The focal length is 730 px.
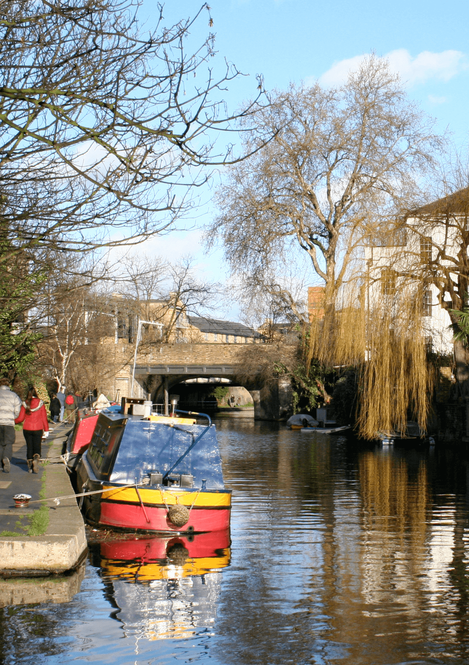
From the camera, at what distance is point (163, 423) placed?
10656 millimetres

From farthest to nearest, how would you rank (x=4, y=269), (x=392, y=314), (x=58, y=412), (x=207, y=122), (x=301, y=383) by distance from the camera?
(x=301, y=383) → (x=58, y=412) → (x=392, y=314) → (x=4, y=269) → (x=207, y=122)

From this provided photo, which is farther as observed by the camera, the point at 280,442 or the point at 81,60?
the point at 280,442

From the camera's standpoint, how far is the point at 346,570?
805 cm

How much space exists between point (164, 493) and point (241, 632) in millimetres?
3817

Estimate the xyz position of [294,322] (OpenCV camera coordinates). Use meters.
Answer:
(2.97, -0.49, 36.28)

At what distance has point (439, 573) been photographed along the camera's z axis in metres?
7.97

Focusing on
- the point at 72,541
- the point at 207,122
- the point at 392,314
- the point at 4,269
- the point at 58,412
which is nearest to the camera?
the point at 207,122

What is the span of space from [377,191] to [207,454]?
21.9 metres

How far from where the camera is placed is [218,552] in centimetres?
893

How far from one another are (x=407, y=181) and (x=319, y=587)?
80.1 feet

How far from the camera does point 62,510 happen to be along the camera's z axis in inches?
335

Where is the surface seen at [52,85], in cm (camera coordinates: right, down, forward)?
(-129, -176, 523)

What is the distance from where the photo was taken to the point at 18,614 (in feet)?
19.1

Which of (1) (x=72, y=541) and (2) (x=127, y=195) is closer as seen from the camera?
(2) (x=127, y=195)

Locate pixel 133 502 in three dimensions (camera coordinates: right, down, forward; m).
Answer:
(-1.33, 2.23, 9.64)

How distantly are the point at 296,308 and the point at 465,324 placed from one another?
14.7 m

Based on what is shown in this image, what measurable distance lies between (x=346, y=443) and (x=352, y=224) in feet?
31.5

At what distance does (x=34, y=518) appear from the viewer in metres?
7.56

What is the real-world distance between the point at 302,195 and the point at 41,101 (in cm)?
2688

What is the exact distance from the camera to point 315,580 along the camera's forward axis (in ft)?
24.8

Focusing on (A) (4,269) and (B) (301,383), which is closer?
(A) (4,269)

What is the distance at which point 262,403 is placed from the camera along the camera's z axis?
48062 millimetres
